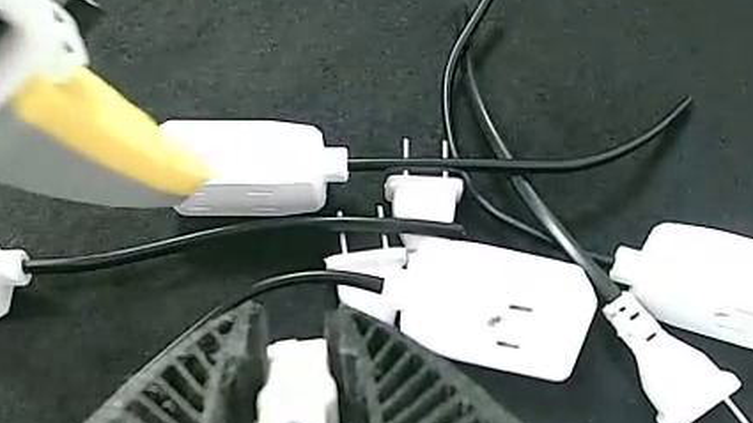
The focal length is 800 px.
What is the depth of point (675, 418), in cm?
20.9
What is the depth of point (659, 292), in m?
0.218
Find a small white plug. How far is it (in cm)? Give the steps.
Position in the image: (686, 384)
Edge pixels: (655, 406), (698, 351)
Span in the image = √((698 − 655)² + (406 − 351)²) = 70 px
Actual span ≈ 1.9 cm
Distance from the camera = focal length × actual span / span in the image = 800 × 1.9 / 70 = 21.7 cm
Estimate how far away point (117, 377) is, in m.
0.233
